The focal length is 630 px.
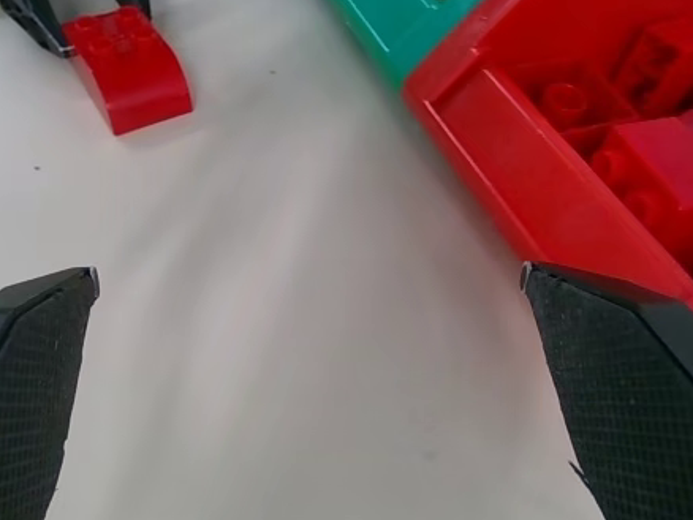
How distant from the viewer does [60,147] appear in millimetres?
223

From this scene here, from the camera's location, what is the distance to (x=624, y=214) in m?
0.164

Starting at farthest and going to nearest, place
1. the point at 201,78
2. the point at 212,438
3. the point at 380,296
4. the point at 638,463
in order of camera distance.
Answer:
the point at 201,78 → the point at 380,296 → the point at 212,438 → the point at 638,463

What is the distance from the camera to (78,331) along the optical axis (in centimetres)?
9.5

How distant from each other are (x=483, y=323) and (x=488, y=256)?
0.025 metres

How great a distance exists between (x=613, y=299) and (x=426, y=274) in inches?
4.48

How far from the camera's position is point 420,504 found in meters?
0.155

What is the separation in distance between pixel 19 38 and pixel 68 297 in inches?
9.02

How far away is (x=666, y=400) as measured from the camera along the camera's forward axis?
7.2cm

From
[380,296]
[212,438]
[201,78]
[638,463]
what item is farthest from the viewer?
[201,78]

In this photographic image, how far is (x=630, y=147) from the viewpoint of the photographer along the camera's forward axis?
0.179 m

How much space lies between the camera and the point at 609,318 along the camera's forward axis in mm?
84

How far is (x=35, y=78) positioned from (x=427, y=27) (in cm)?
16.2

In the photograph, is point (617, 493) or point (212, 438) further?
point (212, 438)

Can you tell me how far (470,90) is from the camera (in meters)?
0.197

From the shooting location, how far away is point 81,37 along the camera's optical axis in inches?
8.96

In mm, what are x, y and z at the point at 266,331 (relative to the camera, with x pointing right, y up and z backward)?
(-23, -21, -182)

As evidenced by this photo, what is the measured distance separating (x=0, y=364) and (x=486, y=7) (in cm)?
17.5

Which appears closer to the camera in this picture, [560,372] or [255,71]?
[560,372]

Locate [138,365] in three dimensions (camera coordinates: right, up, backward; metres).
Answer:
(-0.058, -0.030, -0.171)

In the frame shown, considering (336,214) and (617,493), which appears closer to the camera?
(617,493)

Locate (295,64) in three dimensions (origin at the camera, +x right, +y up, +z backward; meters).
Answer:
(-0.022, 0.084, -0.264)

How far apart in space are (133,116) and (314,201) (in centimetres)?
7.7
